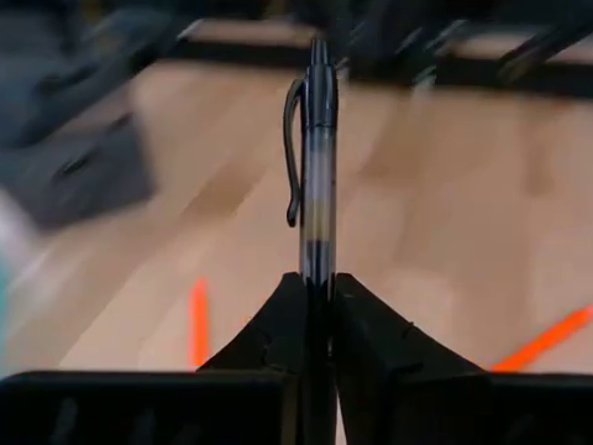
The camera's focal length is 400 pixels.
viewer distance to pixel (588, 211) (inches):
13
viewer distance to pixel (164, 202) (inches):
15
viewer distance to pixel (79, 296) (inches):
12
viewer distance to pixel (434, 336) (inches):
10
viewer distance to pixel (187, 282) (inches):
12
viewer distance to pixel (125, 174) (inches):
14
